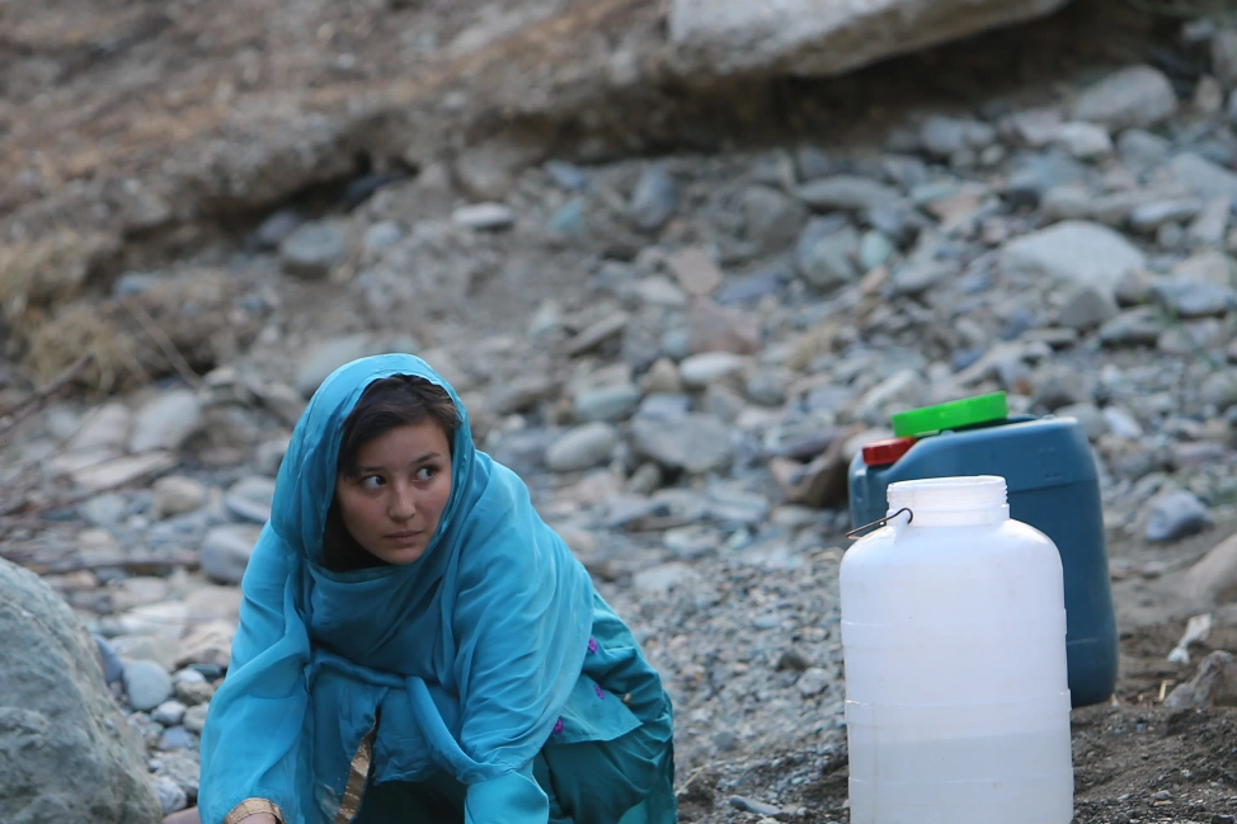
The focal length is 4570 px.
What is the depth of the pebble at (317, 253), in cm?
2182.8
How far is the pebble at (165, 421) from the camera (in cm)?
2031.2
